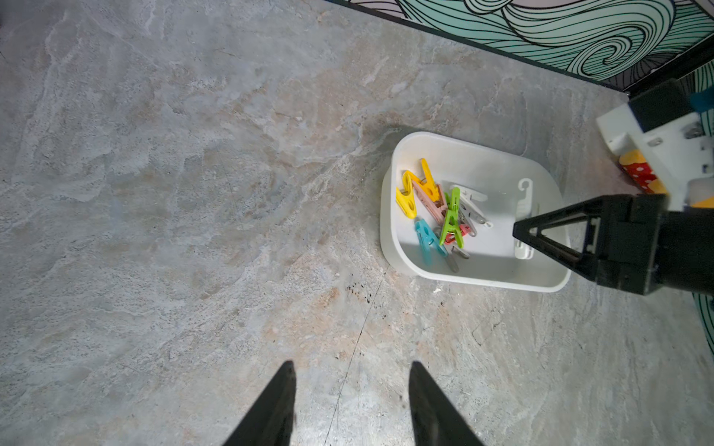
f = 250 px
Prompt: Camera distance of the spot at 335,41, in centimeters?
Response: 38.9

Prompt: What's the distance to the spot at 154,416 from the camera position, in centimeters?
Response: 22.5

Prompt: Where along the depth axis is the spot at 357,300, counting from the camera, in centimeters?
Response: 29.7

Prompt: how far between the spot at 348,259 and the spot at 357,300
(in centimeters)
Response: 4.7

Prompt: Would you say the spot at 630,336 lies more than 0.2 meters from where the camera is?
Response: Yes

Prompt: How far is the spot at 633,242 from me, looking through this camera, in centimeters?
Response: 18.4

